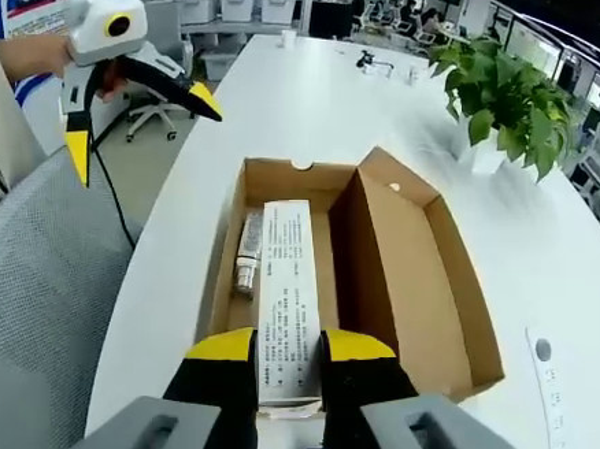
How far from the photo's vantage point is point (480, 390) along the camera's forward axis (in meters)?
0.203

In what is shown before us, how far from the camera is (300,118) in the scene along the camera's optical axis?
2.110ft

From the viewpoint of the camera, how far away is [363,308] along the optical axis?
29.3cm

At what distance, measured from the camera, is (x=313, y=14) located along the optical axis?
213.5cm

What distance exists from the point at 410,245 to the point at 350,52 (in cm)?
124.0

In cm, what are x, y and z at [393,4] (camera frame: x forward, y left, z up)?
(457.4, -206.1, 461.1)

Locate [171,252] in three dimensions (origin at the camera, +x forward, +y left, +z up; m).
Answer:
(0.356, 0.169, -0.039)

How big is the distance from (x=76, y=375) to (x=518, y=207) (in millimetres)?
838

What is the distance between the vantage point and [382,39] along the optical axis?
15.234ft

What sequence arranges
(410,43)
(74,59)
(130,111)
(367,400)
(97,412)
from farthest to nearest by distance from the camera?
(410,43) > (130,111) > (97,412) > (74,59) > (367,400)

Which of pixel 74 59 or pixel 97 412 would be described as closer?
pixel 74 59

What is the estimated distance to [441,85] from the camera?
105.5cm

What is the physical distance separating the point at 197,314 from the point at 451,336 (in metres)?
0.295

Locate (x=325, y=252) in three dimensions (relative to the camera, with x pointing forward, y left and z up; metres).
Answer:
(0.385, -0.034, -0.038)

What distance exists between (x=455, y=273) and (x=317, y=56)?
3.552 ft

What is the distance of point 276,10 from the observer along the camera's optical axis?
5.801 ft

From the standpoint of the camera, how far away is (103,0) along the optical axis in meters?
0.144

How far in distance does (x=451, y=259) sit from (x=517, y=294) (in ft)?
0.506

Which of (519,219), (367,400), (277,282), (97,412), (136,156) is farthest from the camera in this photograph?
(136,156)

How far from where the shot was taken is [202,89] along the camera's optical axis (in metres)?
0.267

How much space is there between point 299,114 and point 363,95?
278mm

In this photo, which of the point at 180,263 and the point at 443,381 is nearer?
the point at 443,381

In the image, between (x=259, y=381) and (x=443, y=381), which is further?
(x=443, y=381)
